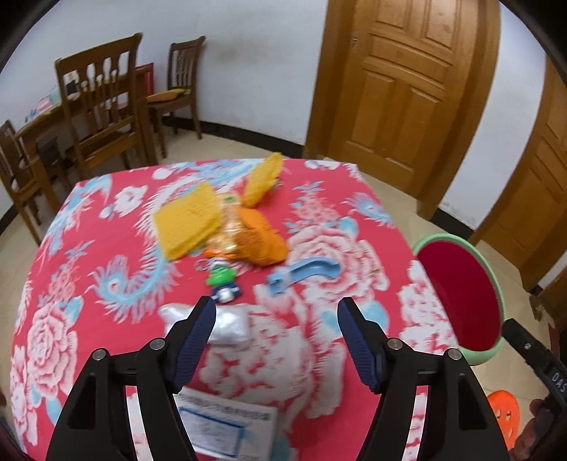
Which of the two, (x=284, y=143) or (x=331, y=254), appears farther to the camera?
(x=284, y=143)

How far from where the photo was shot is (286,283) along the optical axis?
8.04 inches

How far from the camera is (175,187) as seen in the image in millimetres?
303

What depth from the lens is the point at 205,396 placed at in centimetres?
12.1

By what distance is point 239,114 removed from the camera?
4.825 ft

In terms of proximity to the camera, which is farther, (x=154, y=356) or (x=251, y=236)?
(x=251, y=236)

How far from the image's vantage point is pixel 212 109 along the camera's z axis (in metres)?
1.53

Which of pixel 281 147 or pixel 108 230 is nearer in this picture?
pixel 108 230

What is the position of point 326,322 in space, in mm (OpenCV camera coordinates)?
(44, 74, 191)

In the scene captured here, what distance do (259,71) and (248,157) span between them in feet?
2.13

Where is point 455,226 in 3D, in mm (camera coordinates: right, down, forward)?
(1196, -110, 1125)

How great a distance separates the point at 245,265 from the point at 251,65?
1.55 meters

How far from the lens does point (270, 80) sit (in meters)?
1.18

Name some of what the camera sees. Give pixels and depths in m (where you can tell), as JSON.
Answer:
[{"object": "blue scoop", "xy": [304, 271], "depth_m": 0.222}, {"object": "red flowered cloth", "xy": [106, 283], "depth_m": 0.185}, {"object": "printed leaflet", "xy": [226, 426], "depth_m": 0.109}, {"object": "yellow cloth", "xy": [187, 220], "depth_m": 0.223}, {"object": "clear plastic bag", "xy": [226, 323]}]

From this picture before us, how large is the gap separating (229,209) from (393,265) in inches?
8.22

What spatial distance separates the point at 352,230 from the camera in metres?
0.28

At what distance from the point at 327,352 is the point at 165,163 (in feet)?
5.39

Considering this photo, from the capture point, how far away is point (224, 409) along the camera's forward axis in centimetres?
11.7
